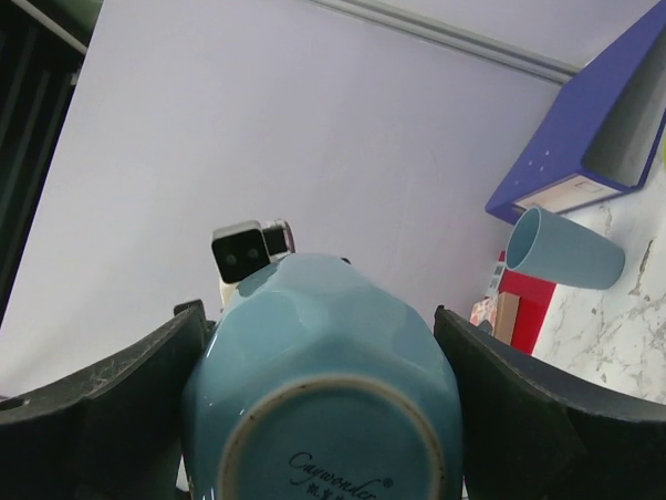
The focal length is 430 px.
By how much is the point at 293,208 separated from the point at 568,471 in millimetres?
808

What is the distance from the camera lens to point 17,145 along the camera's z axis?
7.612 ft

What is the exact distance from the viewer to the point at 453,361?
117 millimetres

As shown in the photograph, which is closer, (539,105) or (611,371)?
(611,371)

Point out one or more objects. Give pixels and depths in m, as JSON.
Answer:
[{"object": "light blue cup", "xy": [323, 355], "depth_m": 0.089}]

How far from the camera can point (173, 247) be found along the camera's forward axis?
0.862m

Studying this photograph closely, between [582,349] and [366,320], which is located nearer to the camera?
[366,320]

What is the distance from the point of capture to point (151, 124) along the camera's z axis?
0.860 m

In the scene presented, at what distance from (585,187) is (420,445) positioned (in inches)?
20.94

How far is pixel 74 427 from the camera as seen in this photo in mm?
64

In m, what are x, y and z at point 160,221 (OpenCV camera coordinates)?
(-0.346, -0.057, 0.862)

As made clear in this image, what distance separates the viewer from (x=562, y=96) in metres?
0.755

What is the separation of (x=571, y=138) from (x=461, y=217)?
1.007 feet

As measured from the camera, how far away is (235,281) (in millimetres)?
346

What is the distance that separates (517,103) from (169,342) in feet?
2.906

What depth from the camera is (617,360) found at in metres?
0.426

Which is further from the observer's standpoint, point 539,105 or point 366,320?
point 539,105

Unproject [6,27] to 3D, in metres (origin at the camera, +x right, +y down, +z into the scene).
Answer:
(-1.654, -1.128, 2.162)
